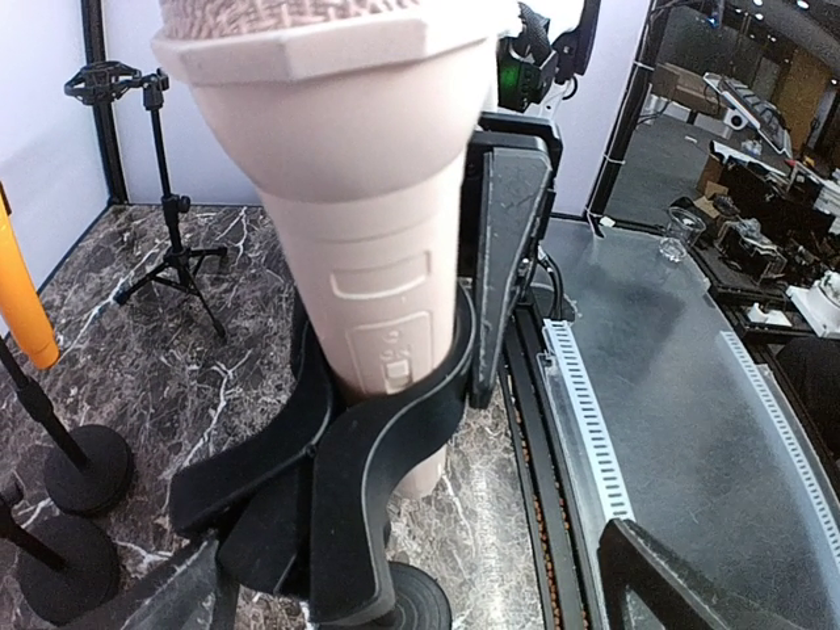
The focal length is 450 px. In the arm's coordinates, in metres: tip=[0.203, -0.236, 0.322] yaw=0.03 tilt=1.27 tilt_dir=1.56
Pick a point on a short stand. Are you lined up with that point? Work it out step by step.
Short stand: pixel (68, 565)
Where the gripper would land if lowered vertically: below the image
Error right in the image: about -0.283 m
Error up in the image: about 0.033 m
Image right, in the arm's axes = (cos(yaw), sin(yaw)) = (cos(0.03), sin(0.03)) = (1.000, 0.030)
Image up, in the arm's axes = (-sin(yaw), cos(yaw)) = (-0.030, 1.000)
Move = error right * image right + error up * image up = -0.283 * (1.000, 0.030) + 0.033 * (-0.030, 1.000) = (-0.284, 0.025) m
New position = tip + move = (0.203, -0.236) + (-0.284, 0.025) = (-0.081, -0.211) m
Length of the move = sqrt((-0.284)^2 + 0.025^2) = 0.285 m
Lined up (within 0.02 m)? 0.285 >= 0.02, so no
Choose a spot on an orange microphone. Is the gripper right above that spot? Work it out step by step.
Orange microphone: pixel (21, 309)
Where the gripper would land if lowered vertically: below the image
Error right in the image: about -0.258 m
Error up in the image: about 0.140 m
Image right, in the arm's axes = (cos(yaw), sin(yaw)) = (cos(0.03), sin(0.03)) = (1.000, 0.030)
Image up, in the arm's axes = (-sin(yaw), cos(yaw)) = (-0.030, 1.000)
Move = error right * image right + error up * image up = -0.258 * (1.000, 0.030) + 0.140 * (-0.030, 1.000) = (-0.262, 0.132) m
New position = tip + move = (0.203, -0.236) + (-0.262, 0.132) = (-0.059, -0.104) m
Length of the move = sqrt((-0.262)^2 + 0.132^2) = 0.293 m
Lined up (within 0.02 m)? 0.293 >= 0.02, so no
